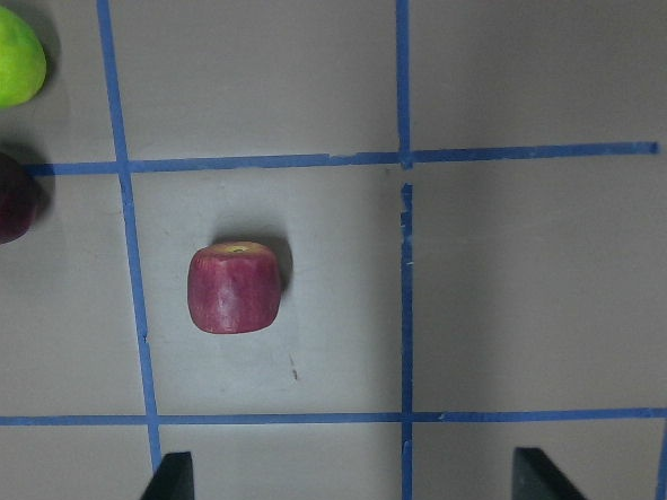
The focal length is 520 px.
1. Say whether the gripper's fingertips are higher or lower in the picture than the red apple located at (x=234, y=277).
Lower.
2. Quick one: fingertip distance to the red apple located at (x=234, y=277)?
Around 9.8 inches.
